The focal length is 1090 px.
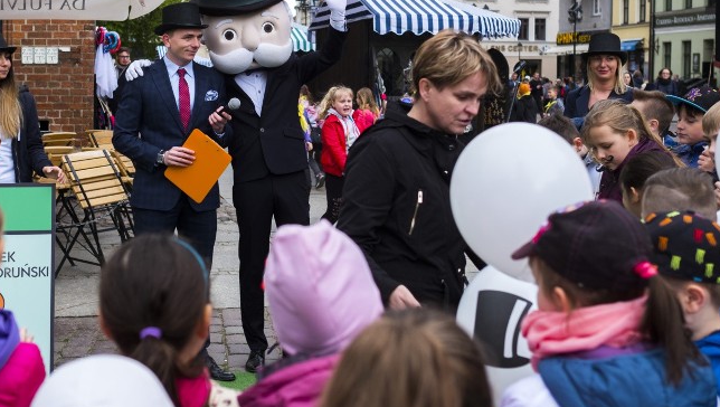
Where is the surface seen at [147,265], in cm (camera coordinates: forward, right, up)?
(243, -48, -14)

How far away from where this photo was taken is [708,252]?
2748 mm

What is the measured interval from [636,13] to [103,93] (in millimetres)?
53540

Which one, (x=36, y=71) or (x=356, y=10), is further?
(x=356, y=10)

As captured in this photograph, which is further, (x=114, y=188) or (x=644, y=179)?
(x=114, y=188)

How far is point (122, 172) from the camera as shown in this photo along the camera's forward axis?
34.3 feet

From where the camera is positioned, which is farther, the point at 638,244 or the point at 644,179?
the point at 644,179

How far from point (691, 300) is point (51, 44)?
12.3 meters

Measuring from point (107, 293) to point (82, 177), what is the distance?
6731 millimetres

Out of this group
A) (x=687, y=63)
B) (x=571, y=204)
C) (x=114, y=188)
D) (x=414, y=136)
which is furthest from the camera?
(x=687, y=63)

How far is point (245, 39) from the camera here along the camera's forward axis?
608 centimetres

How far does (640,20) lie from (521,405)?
63.1 metres

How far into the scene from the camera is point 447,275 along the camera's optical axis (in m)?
3.89

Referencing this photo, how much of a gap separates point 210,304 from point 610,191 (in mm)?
2622

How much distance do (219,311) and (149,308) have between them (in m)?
5.42

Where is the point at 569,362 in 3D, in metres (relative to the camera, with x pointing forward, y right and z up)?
(2.37, 0.45, -0.34)

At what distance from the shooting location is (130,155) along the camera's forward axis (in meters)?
5.94

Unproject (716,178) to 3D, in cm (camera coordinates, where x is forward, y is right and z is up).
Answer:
(536, 174, 12)

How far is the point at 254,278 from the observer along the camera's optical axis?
20.5 feet

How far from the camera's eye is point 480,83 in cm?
373

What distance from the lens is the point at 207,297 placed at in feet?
8.27

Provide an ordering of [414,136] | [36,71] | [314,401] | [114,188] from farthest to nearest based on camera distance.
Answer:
[36,71]
[114,188]
[414,136]
[314,401]

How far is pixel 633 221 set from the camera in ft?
8.11
